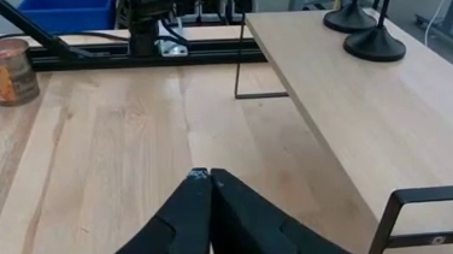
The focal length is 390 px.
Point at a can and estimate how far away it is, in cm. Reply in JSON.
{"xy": [12, 77], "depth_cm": 62.5}
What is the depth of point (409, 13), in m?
3.110
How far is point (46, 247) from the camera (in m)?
0.420
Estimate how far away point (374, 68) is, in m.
0.433
